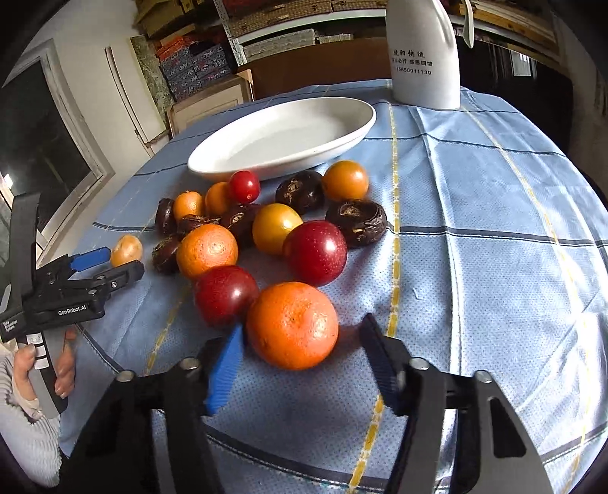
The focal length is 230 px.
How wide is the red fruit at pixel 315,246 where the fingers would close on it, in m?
0.035
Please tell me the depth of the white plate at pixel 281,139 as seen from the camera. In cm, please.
30.7
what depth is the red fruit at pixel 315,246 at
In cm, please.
12.8
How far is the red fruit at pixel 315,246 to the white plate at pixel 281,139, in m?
0.247
